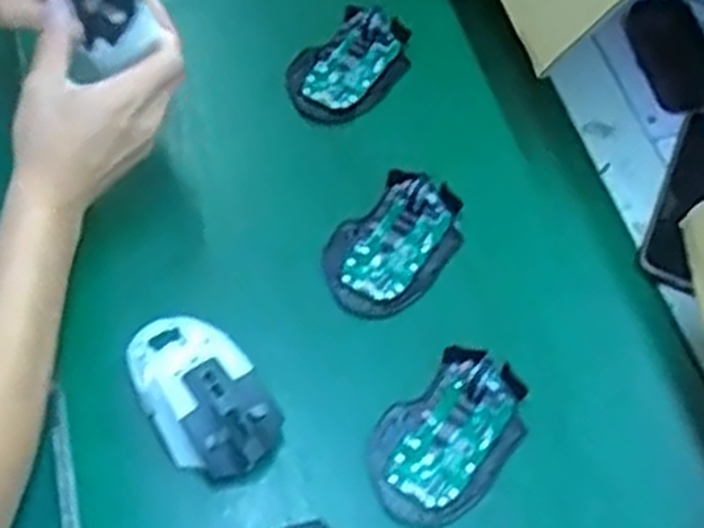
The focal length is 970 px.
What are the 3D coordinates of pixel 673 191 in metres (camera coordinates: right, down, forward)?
(0.234, -0.053, 0.711)

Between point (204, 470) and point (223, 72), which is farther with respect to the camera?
point (223, 72)

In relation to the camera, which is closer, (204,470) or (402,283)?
(204,470)

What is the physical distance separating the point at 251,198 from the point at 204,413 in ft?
0.580

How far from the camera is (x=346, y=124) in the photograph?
0.727 metres

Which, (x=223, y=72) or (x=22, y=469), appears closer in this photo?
(x=22, y=469)

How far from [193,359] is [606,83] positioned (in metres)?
0.394

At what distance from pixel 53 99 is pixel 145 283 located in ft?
0.426

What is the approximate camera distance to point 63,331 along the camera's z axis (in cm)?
60.0

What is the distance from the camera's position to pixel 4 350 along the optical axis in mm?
525

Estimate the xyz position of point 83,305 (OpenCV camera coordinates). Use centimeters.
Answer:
(-16.9, 2.6, 60.8)

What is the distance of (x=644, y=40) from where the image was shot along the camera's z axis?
77.9cm

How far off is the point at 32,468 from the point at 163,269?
155 millimetres

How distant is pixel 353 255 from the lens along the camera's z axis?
65.1 centimetres

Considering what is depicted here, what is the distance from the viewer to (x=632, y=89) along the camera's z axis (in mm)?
756

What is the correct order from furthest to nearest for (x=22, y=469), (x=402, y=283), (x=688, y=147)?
(x=688, y=147)
(x=402, y=283)
(x=22, y=469)

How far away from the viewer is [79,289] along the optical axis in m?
0.610

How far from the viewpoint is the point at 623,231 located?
686 millimetres

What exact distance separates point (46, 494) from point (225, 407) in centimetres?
11.4

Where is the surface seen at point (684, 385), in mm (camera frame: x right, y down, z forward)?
(211, 77, 617)

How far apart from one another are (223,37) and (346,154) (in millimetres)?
153

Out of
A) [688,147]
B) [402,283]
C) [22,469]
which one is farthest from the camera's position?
[688,147]

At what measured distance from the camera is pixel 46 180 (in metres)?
0.570
